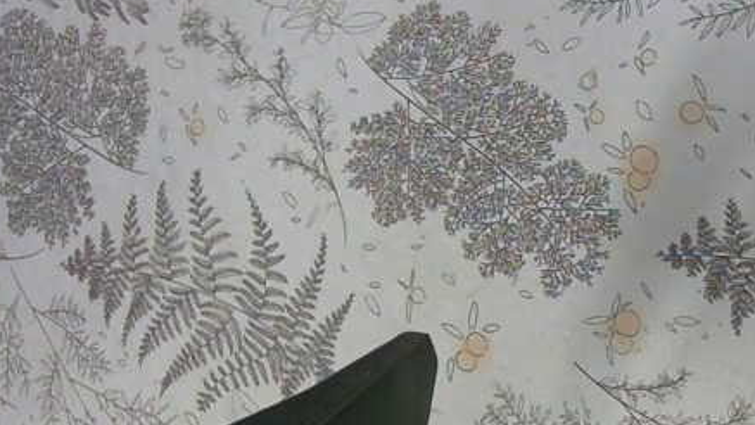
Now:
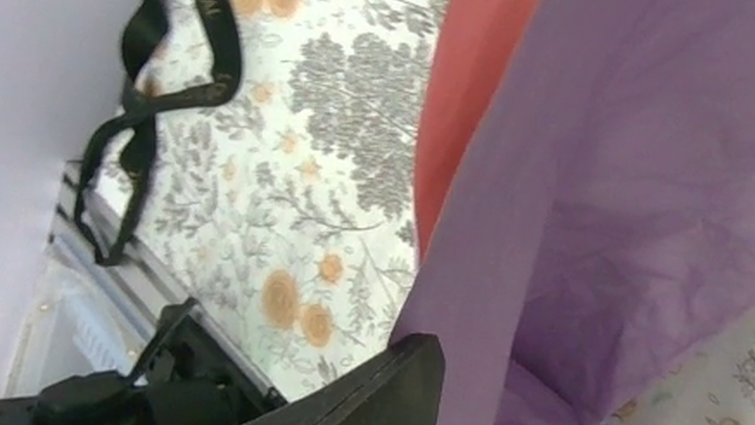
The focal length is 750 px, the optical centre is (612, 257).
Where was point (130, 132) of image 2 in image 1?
out of view
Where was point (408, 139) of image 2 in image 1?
[77, 146]
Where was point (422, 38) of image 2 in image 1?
[96, 22]
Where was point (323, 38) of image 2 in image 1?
out of view
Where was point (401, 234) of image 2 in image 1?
[68, 265]
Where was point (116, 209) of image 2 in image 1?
out of view
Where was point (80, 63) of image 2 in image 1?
out of view
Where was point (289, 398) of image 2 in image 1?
out of view
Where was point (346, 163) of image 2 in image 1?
out of view
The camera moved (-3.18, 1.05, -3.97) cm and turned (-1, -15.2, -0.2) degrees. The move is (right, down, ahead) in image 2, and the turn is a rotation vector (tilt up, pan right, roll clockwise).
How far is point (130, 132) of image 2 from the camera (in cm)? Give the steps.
Match in image 1: out of view, so can't triangulate
Estimated depth ≈ 59.5 cm
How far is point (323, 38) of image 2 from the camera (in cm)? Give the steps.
Match in image 1: out of view, so can't triangulate
Estimated depth ≈ 47.5 cm
